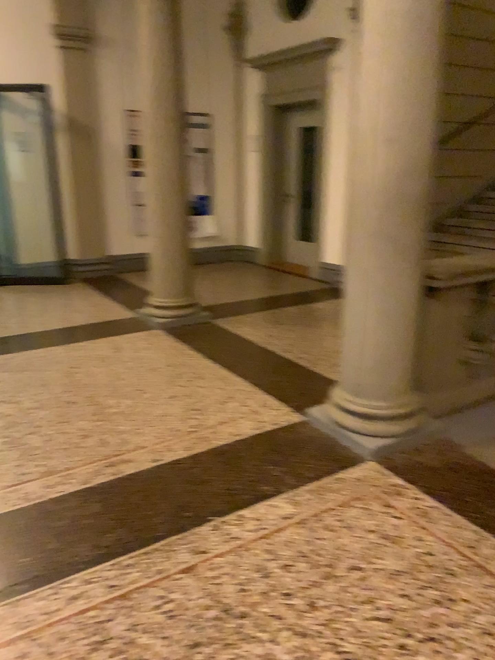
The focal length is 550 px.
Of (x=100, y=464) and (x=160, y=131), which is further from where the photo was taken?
(x=160, y=131)

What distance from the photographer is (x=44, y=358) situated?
4.24 m

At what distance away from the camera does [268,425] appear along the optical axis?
3.13 meters

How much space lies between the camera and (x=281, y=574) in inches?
78.8

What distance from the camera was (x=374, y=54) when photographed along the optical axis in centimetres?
249

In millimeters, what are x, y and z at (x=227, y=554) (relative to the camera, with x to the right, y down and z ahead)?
(-75, 891, 2109)

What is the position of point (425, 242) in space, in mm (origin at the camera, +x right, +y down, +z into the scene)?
(859, -386, 2633)

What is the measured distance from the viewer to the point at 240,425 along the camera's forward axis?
3141mm

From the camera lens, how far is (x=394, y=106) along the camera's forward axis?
98.3 inches

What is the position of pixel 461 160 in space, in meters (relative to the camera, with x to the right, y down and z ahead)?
(0.98, -0.74, 2.49)

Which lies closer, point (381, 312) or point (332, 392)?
point (381, 312)

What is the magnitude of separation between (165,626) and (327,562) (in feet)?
2.10

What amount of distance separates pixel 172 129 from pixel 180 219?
2.51 ft

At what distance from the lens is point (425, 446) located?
9.25 ft

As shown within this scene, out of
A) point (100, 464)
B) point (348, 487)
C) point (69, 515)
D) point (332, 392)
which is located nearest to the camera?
point (69, 515)

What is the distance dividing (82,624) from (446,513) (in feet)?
4.94

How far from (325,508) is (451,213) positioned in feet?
4.83

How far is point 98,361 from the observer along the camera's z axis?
4.16m

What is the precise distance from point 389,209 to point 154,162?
111 inches

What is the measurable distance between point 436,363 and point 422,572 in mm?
1129

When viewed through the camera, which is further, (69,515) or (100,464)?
(100,464)

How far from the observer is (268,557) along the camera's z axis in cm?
209

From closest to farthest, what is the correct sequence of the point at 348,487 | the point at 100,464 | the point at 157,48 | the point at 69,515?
1. the point at 69,515
2. the point at 348,487
3. the point at 100,464
4. the point at 157,48
